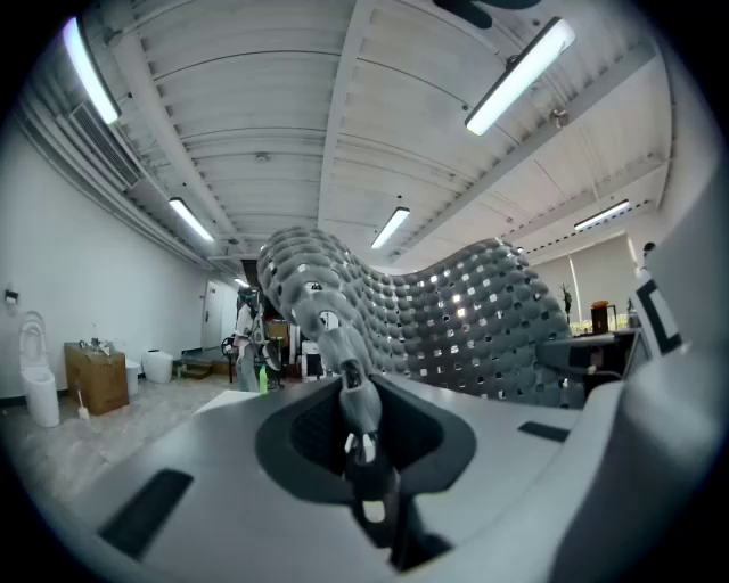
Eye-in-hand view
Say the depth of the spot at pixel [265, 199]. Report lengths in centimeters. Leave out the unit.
203.0

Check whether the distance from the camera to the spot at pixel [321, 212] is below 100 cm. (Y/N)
N

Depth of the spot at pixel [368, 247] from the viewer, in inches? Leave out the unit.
146.9

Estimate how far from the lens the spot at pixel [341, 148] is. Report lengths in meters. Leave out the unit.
1.414

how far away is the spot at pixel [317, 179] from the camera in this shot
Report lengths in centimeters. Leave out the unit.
180.3

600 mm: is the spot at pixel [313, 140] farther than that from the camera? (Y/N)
Y

